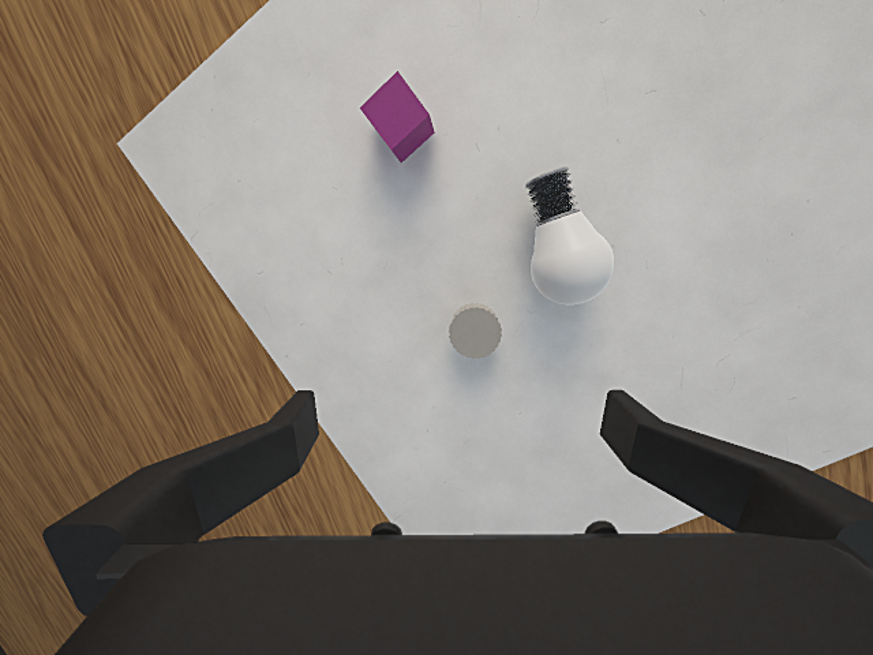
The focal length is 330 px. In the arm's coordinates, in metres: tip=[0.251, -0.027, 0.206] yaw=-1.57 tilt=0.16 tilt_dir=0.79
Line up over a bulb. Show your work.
Bulb: pixel (566, 243)
Going straight down, the gripper lands at: (465, 335)
Error right in the image ≈ 0.055 m
Error up in the image ≈ 0.059 m
Image right, in the arm's axes = (cos(yaw), sin(yaw)) = (cos(-1.57), sin(-1.57)) = (0.001, -1.000)
Image up, in the arm's axes = (-sin(yaw), cos(yaw)) = (1.000, 0.001)
Move = error right * image right + error up * image up = 0.055 * (0.001, -1.000) + 0.059 * (1.000, 0.001) = (0.059, -0.055) m
Goal = tip + move = (0.251, -0.027) + (0.059, -0.055) = (0.310, -0.082) m
Distance to move = sqrt(0.059^2 + (-0.055)^2) = 0.081 m
Lined up to begin with (within 0.02 m)? 0.081 >= 0.02, so no
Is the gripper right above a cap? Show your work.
Cap: pixel (475, 330)
Going straight down, the gripper lands at: (465, 335)
Error right in the image ≈ 0.006 m
Error up in the image ≈ 0.004 m
Image right, in the arm's axes = (cos(yaw), sin(yaw)) = (cos(-1.57), sin(-1.57)) = (0.001, -1.000)
Image up, in the arm's axes = (-sin(yaw), cos(yaw)) = (1.000, 0.001)
Move = error right * image right + error up * image up = 0.006 * (0.001, -1.000) + 0.004 * (1.000, 0.001) = (0.004, -0.006) m
Goal = tip + move = (0.251, -0.027) + (0.004, -0.006) = (0.255, -0.033) m
Distance to move = sqrt(0.004^2 + (-0.006)^2) = 0.007 m
Lined up (within 0.02 m)? 0.007 < 0.02, so yes
